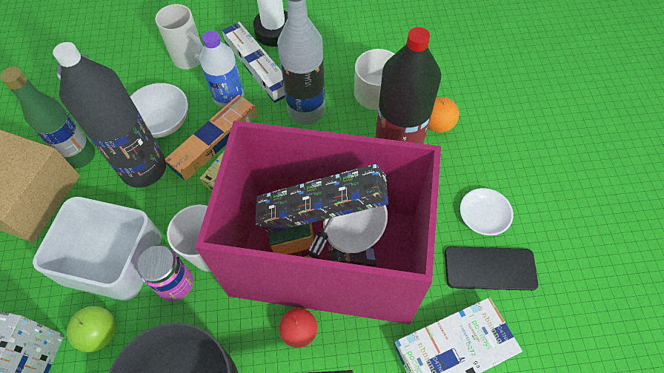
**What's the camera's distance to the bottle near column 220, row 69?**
92.3 cm

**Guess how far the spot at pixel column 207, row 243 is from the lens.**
64.5 cm

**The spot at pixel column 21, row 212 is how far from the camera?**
83.5 cm

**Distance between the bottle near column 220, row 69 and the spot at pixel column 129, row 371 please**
52.6 cm

